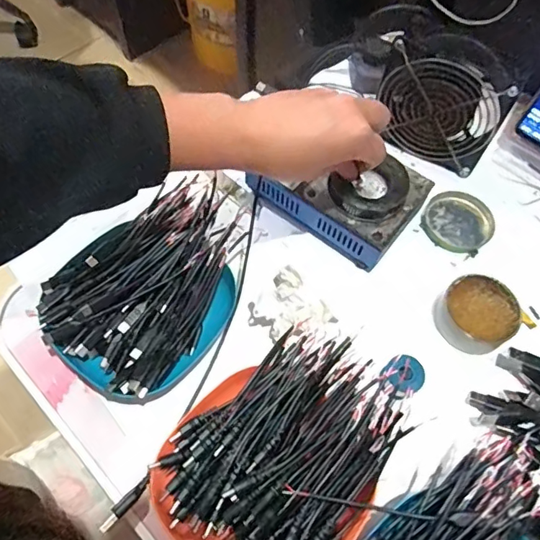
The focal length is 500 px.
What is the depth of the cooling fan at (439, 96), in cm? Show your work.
Opposite edges: (392, 42), (517, 96)
Real size ≈ 13.4 cm
Size in pixels = √((517 - 392)² + (96 - 42)²) = 136 px
Depth = focal length × real size / size in pixels = 500 × 13.4 / 136 = 49.3 cm
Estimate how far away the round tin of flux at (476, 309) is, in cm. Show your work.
Opposite edges: (432, 314), (521, 314)
Real size ≈ 7.7 cm
Size in pixels = 521 - 432 = 89 px
Depth = focal length × real size / size in pixels = 500 × 7.7 / 89 = 43.3 cm
